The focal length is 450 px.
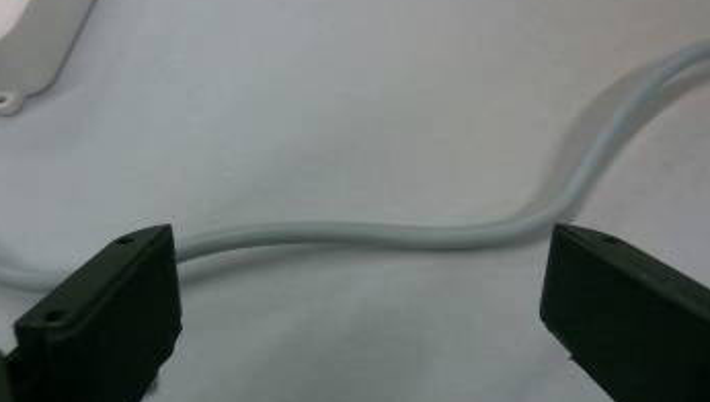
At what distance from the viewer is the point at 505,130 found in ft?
0.57

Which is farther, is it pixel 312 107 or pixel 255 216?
pixel 312 107

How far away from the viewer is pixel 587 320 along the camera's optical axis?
3.33 inches

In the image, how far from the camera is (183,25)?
0.669 ft

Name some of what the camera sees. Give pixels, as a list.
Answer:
- cord (610, 124)

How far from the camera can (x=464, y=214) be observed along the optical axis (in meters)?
0.15

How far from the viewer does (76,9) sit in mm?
198

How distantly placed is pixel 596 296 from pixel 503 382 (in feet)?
0.19

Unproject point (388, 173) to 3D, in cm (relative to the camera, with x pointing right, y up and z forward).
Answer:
(1.2, 1.0, 16.3)

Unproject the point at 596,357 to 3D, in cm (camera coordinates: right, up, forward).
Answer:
(4.4, -2.9, 8.3)

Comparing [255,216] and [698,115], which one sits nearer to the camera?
[255,216]

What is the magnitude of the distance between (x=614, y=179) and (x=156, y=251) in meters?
0.15

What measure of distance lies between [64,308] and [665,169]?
7.54 inches

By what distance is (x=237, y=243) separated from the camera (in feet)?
0.48

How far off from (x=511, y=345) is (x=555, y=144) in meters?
0.08

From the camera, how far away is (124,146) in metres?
0.17

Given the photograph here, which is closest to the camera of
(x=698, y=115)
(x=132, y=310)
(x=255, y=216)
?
(x=132, y=310)

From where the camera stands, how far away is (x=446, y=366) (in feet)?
0.43
